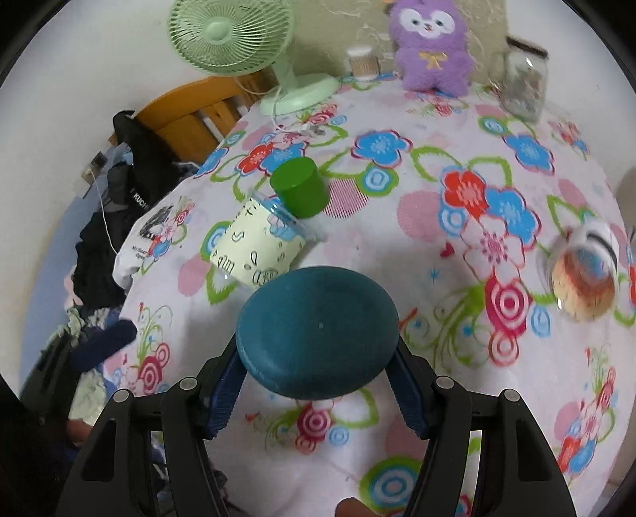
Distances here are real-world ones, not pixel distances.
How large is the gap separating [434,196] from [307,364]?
0.212 metres

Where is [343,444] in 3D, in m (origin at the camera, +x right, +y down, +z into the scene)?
(0.020, 0.131, 0.152)

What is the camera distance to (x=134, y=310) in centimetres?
29.0

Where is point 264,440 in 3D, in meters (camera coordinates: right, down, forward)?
(-0.044, 0.142, 0.169)

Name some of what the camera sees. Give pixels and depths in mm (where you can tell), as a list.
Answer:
- dark teal cup (317,332): 89 mm
- clear cup (582,278)

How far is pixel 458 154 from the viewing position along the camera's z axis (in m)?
0.231

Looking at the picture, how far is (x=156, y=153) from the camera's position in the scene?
71.2 centimetres

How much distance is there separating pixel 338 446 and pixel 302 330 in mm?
130

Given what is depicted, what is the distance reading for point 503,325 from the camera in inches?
5.87

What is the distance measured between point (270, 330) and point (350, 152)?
10.47 inches

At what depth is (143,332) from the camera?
265 mm

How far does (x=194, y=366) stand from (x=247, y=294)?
9.8cm

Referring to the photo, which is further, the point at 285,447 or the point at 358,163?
the point at 358,163

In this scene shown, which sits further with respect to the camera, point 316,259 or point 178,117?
point 178,117

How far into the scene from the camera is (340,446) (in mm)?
152

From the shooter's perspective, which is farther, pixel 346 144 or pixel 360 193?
pixel 346 144

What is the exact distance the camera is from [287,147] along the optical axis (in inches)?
12.89

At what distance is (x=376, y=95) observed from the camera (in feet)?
1.102
